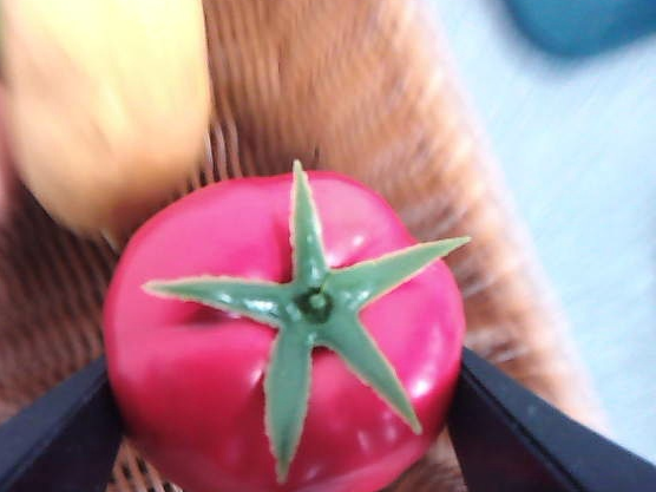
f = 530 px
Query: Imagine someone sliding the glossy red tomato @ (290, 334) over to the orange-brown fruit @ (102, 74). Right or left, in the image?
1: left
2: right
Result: 1
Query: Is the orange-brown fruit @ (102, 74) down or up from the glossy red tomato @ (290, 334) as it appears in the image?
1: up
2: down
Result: 1
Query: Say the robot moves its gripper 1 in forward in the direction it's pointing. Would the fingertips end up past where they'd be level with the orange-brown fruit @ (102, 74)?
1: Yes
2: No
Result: 2
